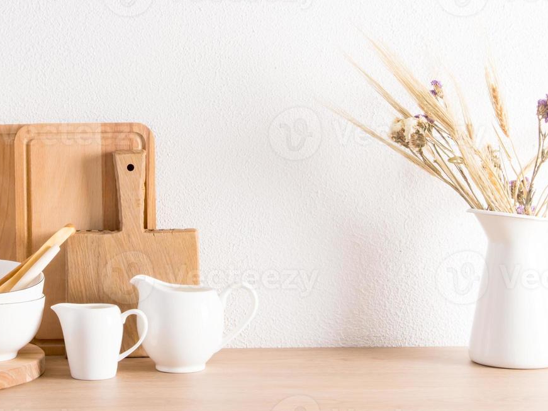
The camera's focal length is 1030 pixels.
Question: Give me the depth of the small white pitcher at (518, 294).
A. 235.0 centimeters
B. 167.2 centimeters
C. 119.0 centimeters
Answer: C.

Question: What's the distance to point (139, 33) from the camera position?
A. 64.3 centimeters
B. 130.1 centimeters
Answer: B.

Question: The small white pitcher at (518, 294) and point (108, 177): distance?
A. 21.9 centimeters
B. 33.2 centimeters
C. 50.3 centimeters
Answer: C.

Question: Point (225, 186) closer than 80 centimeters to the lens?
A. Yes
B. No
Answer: B.

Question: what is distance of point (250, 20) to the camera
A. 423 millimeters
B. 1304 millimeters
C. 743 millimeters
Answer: B.

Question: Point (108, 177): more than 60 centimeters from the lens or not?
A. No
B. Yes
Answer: B.

